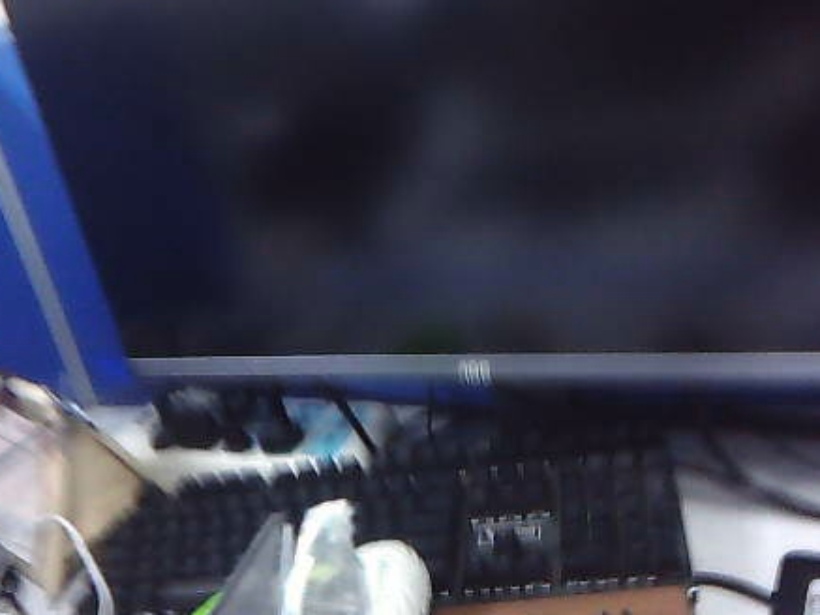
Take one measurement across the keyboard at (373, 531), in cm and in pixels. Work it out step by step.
Real size ≈ 42.0 cm
Edge pixels: (100, 561), (677, 499)
Size in pixels = sqrt((677 - 100)^2 + (561 - 499)^2) = 580 px
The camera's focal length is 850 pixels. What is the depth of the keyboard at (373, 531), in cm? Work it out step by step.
Depth = focal length * real size / size in pixels = 850 * 42.0 / 580 = 61.6 cm
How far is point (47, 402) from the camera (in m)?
0.681
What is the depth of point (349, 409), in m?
0.766
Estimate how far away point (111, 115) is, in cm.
63.1
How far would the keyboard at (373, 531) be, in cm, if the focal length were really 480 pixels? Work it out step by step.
Depth = focal length * real size / size in pixels = 480 * 42.0 / 580 = 34.8 cm
